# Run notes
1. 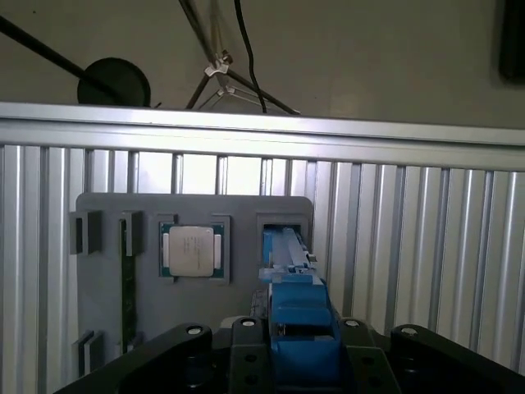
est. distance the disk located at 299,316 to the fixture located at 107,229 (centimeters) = 22.0
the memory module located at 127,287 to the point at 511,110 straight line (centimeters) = 133.2
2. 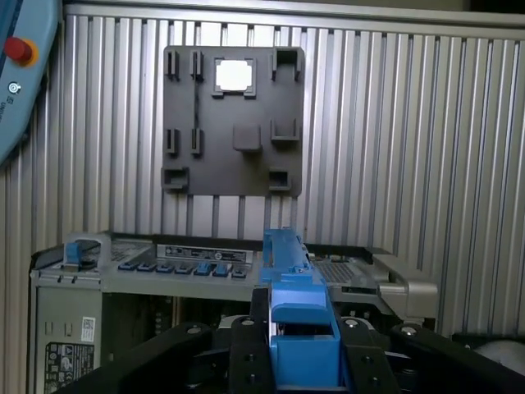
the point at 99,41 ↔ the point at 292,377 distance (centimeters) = 54.0
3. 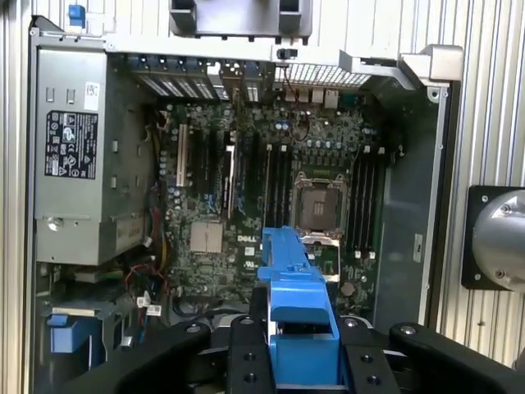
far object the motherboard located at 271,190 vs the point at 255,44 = motherboard located at 271,190
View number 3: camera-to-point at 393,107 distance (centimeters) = 42.1
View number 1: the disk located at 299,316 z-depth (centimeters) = 11.5
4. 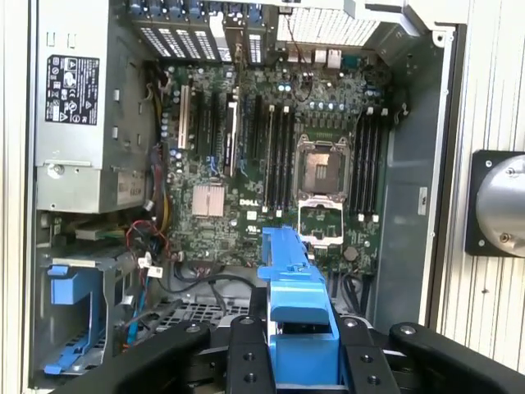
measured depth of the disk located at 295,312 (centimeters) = 10.7
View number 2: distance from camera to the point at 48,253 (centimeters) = 33.8
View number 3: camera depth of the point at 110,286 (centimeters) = 41.1
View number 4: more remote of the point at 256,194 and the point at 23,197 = point at 256,194
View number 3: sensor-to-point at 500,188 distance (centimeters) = 48.9
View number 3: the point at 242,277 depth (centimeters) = 48.0
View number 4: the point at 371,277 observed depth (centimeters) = 49.2
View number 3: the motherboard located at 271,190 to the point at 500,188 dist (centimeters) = 35.0
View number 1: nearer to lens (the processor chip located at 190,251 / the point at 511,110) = processor chip located at 190,251
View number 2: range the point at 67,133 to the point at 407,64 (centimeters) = 52.5
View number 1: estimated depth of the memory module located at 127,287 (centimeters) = 27.0
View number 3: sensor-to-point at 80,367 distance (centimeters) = 42.1
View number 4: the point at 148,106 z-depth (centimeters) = 42.9
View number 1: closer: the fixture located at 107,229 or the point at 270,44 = fixture located at 107,229
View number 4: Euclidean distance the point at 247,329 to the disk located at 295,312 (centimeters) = 1.8
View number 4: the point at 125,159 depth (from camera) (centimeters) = 37.3
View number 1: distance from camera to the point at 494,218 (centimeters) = 29.8
